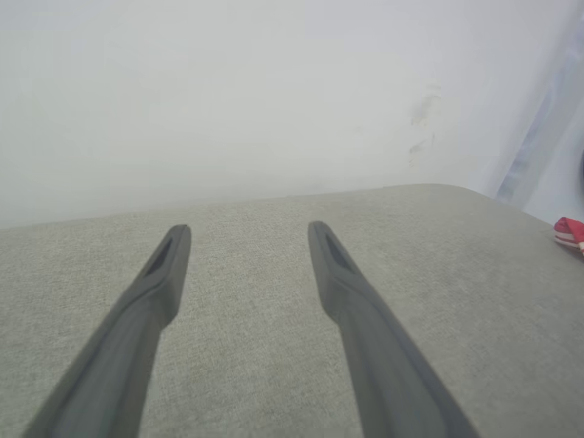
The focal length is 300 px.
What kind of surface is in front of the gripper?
It is a plain, grey-beige surface with a fine, fabric-like texture.
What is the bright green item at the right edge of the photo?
The item at the right edge is red with some white, not green, and it's only partly in view.
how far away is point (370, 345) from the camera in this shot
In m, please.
0.065
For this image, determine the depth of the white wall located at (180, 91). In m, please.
0.455
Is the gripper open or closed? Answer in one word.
Open
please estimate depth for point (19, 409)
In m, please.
0.144
